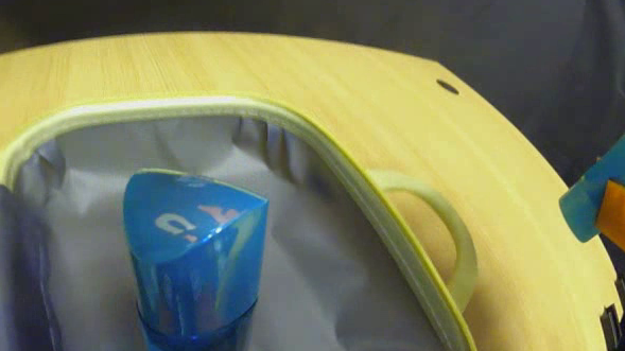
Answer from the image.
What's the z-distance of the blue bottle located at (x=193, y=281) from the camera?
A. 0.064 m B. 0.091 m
A
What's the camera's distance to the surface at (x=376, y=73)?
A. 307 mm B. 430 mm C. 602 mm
C
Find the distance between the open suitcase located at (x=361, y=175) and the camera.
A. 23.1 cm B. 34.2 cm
A
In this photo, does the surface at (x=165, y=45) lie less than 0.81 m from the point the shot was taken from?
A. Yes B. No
A
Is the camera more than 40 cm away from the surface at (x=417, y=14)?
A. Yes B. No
A
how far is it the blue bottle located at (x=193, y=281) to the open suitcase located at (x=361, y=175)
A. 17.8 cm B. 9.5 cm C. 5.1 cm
A
